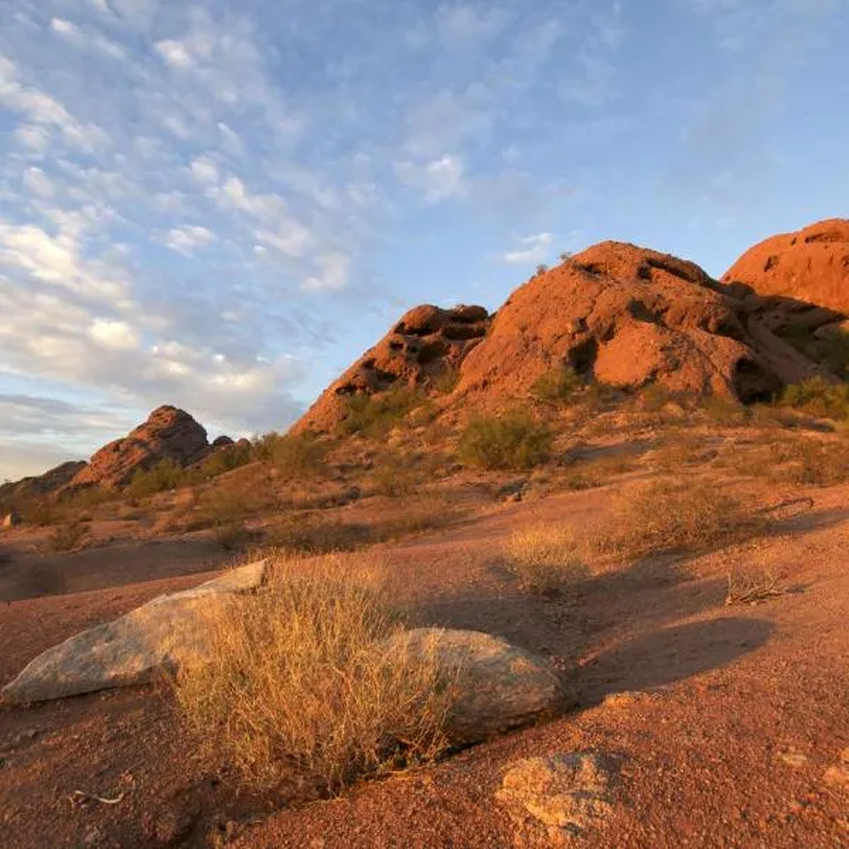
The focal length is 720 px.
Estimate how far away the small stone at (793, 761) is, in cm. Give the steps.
Edges: (778, 754), (807, 762)
Real size ≈ 13.1 cm
Apparent size = √((807 − 778)² + (762 − 754)²) = 30 px
Depth = focal length × real size / apparent size = 720 × 13.1 / 30 = 314.4 cm
